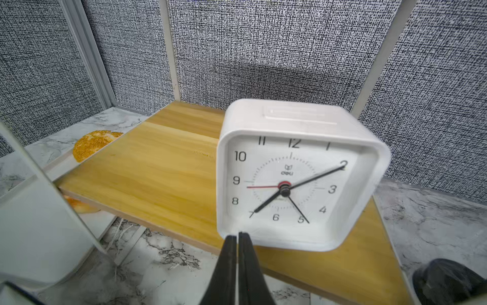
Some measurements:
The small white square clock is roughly 0.082 m across.
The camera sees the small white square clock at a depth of 0.097 m.
